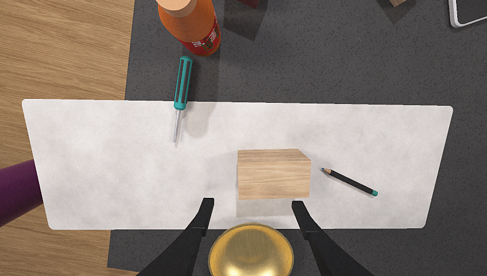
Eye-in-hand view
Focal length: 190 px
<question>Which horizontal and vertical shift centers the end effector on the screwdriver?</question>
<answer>Left: 0.087 m, up: 0.092 m.</answer>
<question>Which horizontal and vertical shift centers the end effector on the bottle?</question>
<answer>Left: 0.051 m, up: 0.145 m.</answer>
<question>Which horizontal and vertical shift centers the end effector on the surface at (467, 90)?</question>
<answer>Right: 0.312 m, up: 0.091 m.</answer>
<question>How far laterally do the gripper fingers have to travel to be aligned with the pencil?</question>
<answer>Right: 0.154 m.</answer>
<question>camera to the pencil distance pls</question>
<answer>0.293 m.</answer>
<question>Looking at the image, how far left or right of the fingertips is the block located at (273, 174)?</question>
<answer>Right: 0.028 m.</answer>
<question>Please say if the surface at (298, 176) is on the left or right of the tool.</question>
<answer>Right.</answer>
